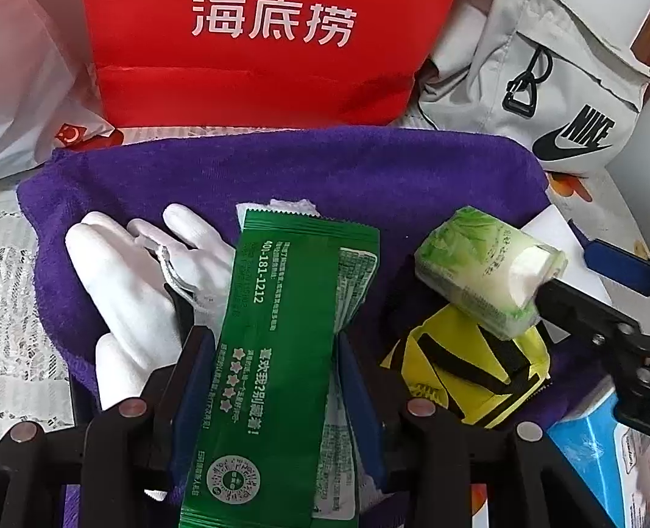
Relative to the camera, the purple towel seen at (341, 172) is deeper than the spot at pixel (503, 300) by 69 mm.
For the spot at pixel (48, 81) versus the spot at pixel (114, 339), closer to the camera is the spot at pixel (114, 339).
Comparing the spot at pixel (33, 239) with the green sachet seen at (280, 367), the nearer to the camera is the green sachet seen at (280, 367).
Relative to the camera, the spot at pixel (412, 307) sits at a depth of 201 mm.
The camera is separated from the spot at pixel (84, 251) by 130 mm.
The camera sees the spot at pixel (94, 371) at a depth of 120 mm.
